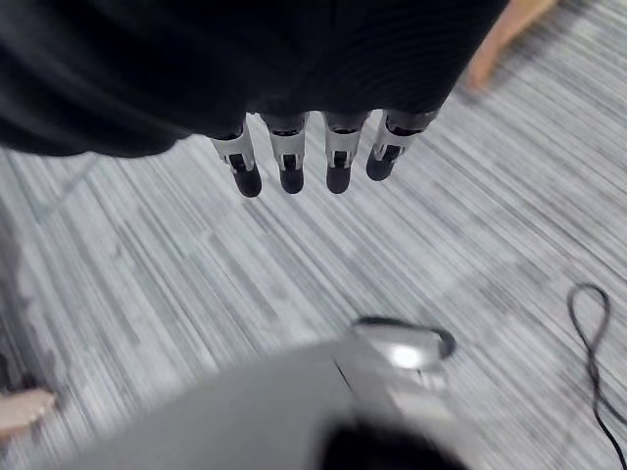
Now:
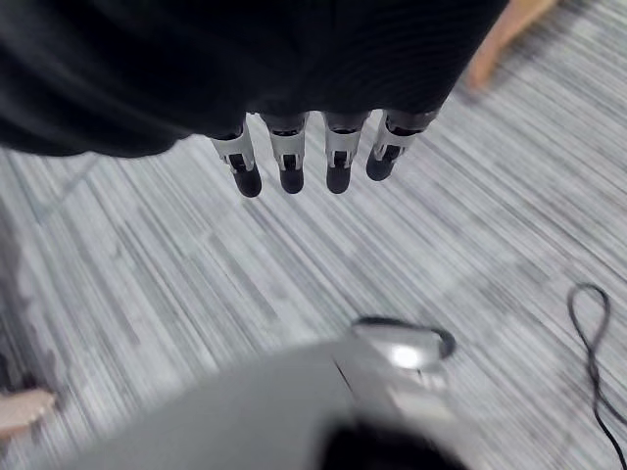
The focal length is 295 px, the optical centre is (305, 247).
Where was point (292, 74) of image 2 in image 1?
on the gripper
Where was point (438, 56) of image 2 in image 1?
on the gripper
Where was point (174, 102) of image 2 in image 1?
on the gripper
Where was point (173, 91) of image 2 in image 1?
on the gripper
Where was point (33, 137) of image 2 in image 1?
on the gripper
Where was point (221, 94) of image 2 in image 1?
on the gripper
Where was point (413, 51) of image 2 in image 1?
on the gripper
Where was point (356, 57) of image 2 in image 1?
on the gripper
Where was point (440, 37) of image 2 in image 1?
on the gripper
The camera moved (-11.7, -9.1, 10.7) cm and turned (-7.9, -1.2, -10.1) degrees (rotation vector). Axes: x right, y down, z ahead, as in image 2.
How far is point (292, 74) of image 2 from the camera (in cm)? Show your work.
In image 1: it moves with the camera, so can't triangulate
Depth by eye ~ 6.5 cm
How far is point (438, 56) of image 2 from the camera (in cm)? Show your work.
In image 1: it moves with the camera, so can't triangulate
Depth by eye ~ 6.4 cm
